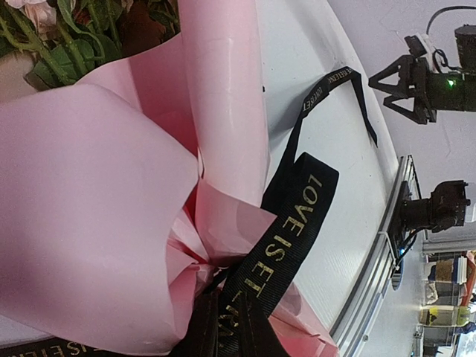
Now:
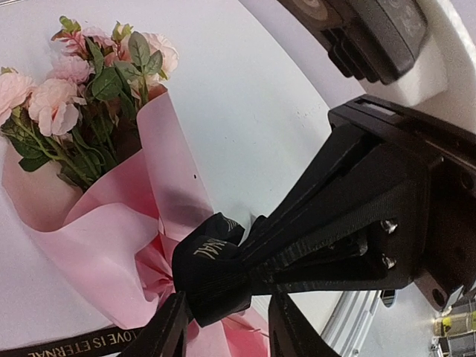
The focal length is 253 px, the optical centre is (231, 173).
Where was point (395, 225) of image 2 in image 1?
on the gripper
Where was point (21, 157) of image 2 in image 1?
out of view
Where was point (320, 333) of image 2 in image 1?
[338, 316]
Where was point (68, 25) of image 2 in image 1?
out of view
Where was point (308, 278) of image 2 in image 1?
moved
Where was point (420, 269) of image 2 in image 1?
on the gripper
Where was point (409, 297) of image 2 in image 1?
[410, 280]
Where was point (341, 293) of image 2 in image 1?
[360, 271]
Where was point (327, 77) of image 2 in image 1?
[363, 31]
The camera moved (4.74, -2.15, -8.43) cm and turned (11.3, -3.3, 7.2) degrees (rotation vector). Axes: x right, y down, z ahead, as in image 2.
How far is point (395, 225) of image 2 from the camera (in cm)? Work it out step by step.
Same point in image 1: it moves with the camera, so can't triangulate
Depth ≈ 7.0 cm
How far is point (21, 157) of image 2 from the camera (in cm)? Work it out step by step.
Same point in image 1: out of view, so can't triangulate
Depth ≈ 18.8 cm
